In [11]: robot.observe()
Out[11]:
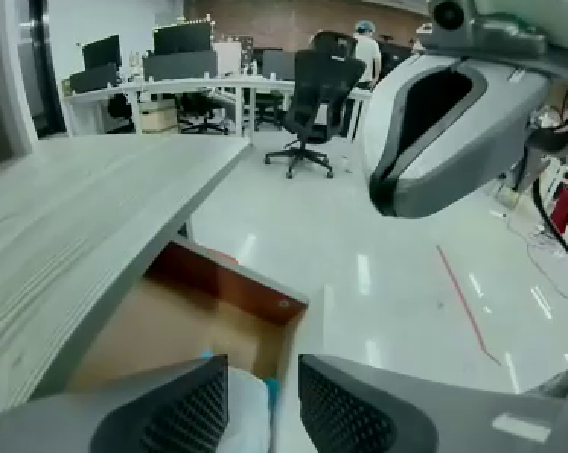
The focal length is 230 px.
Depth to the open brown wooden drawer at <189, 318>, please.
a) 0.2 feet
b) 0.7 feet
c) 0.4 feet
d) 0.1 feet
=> b
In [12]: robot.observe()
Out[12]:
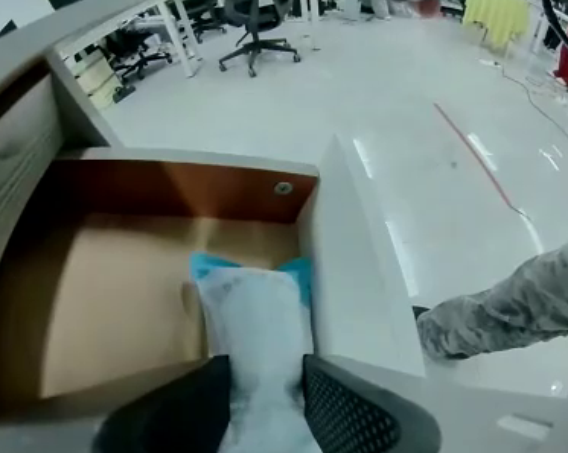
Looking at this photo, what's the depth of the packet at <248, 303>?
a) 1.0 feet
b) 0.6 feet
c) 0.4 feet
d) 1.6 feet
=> c
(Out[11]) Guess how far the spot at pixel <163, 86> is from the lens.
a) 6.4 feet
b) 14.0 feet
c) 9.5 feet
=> a
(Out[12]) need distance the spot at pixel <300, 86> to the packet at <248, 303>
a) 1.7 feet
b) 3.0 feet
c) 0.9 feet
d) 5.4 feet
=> d
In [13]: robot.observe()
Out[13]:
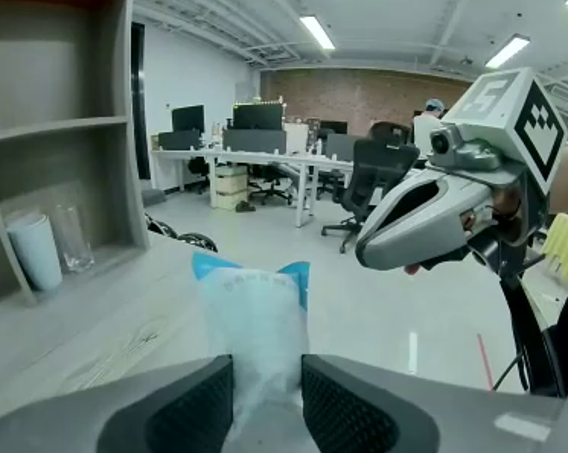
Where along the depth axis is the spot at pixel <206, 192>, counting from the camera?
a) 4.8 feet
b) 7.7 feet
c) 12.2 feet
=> c
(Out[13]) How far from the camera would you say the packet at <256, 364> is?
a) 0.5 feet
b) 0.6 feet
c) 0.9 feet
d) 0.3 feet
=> d
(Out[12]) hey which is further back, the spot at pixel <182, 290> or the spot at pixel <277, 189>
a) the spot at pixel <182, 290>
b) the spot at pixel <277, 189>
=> b
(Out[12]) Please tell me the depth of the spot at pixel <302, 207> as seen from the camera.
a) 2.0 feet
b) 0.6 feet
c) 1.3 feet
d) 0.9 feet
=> b
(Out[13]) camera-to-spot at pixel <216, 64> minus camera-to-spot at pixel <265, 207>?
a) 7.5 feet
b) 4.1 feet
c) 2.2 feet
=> c
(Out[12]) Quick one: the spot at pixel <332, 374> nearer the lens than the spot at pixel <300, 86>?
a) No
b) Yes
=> b
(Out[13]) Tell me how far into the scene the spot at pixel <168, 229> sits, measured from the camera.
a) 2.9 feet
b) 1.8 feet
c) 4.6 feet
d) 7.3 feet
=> c
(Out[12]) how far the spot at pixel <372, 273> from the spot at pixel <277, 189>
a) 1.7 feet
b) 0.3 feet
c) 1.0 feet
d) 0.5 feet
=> b
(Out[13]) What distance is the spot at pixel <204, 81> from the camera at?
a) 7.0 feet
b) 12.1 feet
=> b
